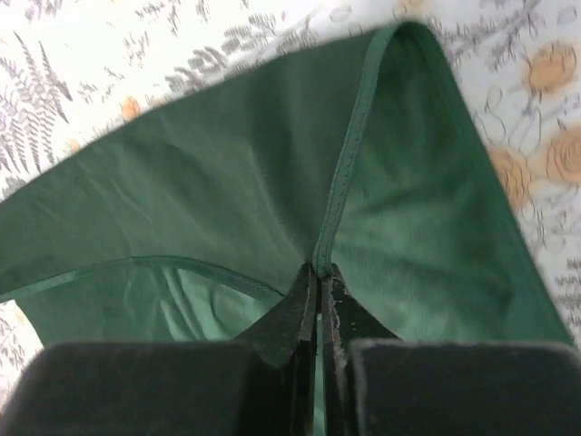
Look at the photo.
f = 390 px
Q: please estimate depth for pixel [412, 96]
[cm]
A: approx. 18.4 cm
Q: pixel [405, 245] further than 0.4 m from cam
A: no
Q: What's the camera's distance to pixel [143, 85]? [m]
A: approx. 0.267 m
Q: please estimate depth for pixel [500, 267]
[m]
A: approx. 0.185 m
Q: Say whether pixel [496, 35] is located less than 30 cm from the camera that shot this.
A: yes
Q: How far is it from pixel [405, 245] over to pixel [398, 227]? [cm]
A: approx. 1.0 cm
